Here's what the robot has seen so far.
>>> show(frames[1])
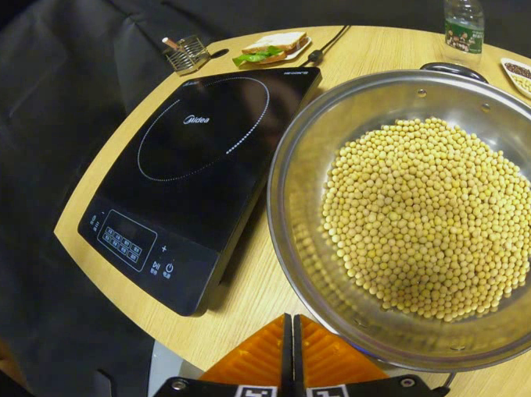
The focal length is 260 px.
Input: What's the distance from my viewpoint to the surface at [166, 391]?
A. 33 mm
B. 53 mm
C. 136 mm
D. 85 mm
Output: B.
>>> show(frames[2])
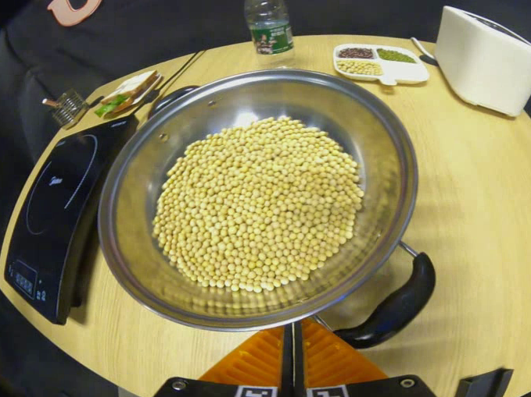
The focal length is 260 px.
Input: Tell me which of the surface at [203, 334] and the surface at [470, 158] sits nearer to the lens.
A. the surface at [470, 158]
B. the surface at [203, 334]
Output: B.
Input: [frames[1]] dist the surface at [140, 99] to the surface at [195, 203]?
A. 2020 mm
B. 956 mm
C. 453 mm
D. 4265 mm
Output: B.
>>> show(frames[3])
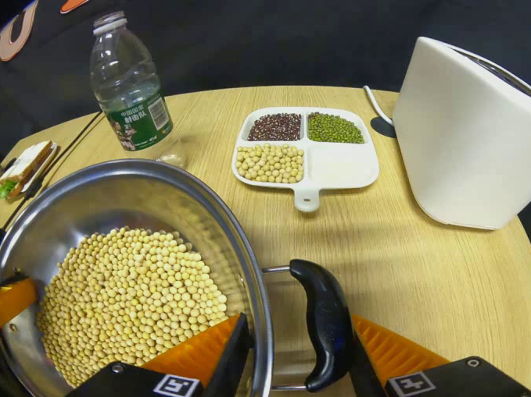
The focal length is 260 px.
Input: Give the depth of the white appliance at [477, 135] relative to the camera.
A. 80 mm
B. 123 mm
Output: B.
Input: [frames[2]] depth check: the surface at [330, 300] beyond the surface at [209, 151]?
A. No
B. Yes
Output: A.
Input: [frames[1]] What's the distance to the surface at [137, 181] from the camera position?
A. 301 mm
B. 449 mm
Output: A.
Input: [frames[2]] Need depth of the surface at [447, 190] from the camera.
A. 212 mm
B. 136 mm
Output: A.
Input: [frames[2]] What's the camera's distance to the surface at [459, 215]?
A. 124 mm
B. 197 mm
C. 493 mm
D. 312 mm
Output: B.
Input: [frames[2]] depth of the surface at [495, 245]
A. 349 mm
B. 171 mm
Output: B.
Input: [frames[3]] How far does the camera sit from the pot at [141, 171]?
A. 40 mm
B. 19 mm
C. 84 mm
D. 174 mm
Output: D.
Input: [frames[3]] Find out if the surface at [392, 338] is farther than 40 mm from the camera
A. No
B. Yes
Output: B.
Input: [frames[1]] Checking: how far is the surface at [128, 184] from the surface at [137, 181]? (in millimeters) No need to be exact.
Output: 17 mm
